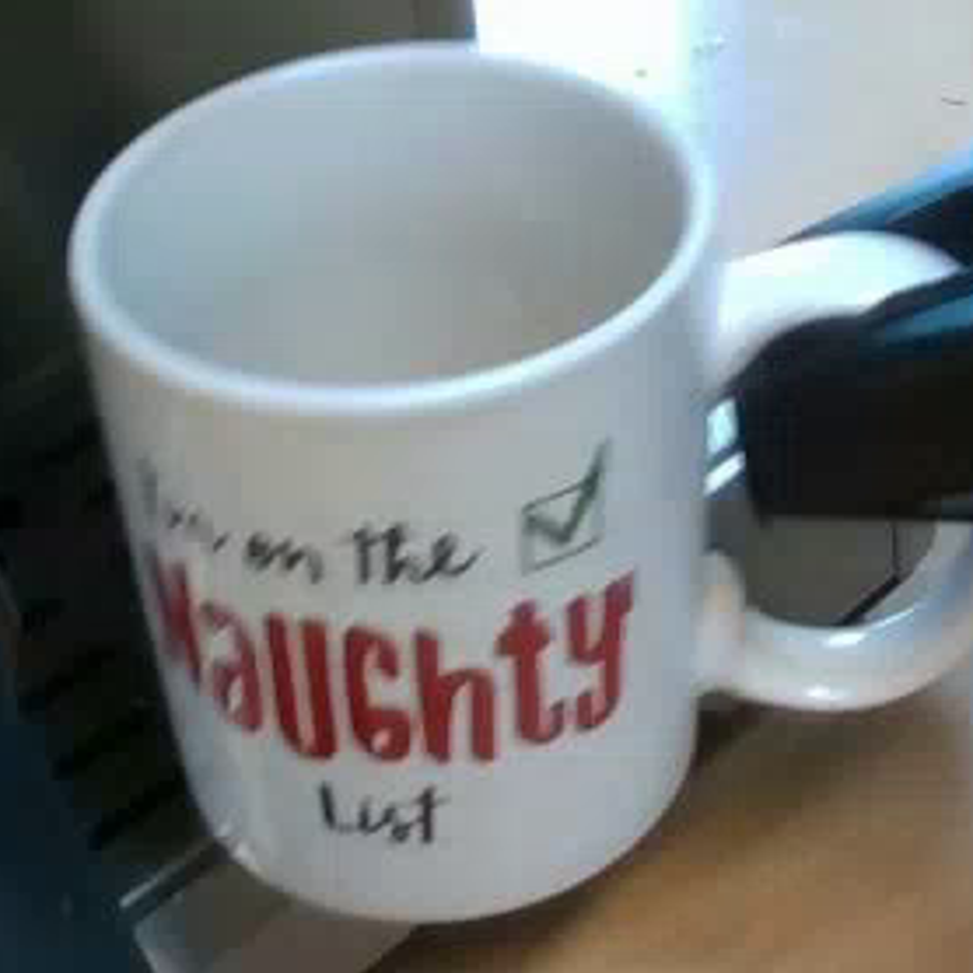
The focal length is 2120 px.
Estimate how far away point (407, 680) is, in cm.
26.9
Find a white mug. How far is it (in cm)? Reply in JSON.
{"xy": [418, 323], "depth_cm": 31.0}
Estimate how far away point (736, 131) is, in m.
0.579
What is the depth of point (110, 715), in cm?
35.8
